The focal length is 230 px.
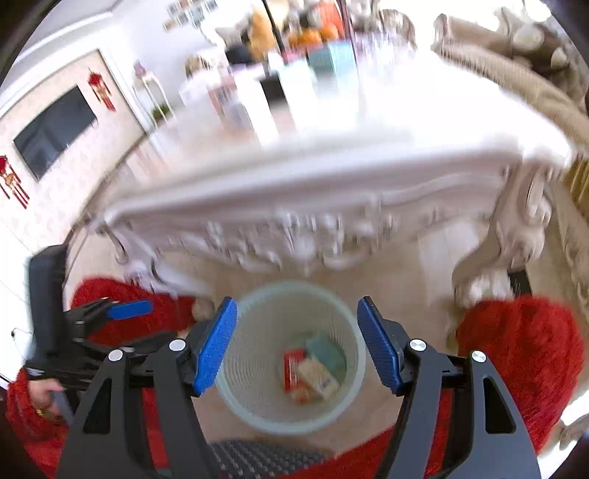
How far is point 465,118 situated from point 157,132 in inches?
22.02

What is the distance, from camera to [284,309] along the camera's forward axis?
1.351 feet

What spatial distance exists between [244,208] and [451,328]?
0.550 m

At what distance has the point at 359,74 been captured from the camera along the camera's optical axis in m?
0.265

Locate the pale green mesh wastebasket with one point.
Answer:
(235,372)

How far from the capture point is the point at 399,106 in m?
0.167

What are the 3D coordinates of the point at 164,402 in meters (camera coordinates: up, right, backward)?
(-0.045, -0.038, -0.044)

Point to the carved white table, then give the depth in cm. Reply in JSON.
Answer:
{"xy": [331, 206], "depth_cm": 22.2}

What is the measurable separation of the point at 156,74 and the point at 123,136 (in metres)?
1.046

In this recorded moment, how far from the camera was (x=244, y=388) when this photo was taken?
1.088 feet

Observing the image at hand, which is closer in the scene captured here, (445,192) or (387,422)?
(445,192)

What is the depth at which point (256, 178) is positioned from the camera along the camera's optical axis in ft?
0.547

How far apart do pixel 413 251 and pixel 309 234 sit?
1.528ft

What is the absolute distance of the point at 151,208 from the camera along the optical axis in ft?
0.683

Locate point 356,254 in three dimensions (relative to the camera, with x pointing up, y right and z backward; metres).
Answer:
(-0.014, 0.077, -0.291)

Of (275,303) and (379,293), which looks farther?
(379,293)

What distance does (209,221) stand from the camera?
10.34 inches

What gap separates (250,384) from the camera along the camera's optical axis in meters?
0.358

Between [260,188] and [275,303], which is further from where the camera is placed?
[275,303]
